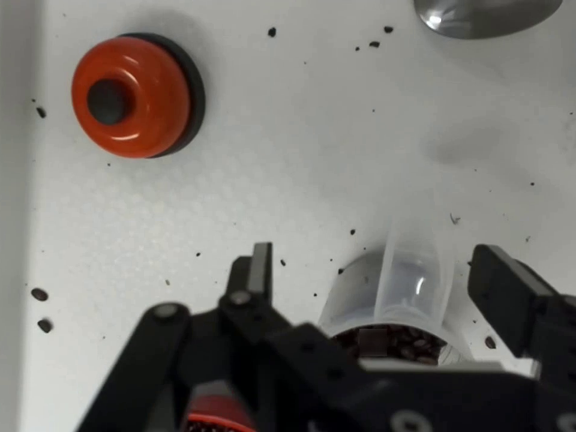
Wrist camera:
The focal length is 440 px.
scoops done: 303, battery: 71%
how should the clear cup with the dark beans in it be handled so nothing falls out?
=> keep it upright and move slowly
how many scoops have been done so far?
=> 303 scoops
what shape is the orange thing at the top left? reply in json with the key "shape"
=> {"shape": "round dome"}
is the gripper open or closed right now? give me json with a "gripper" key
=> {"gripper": "open"}
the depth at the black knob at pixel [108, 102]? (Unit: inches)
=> 8.8
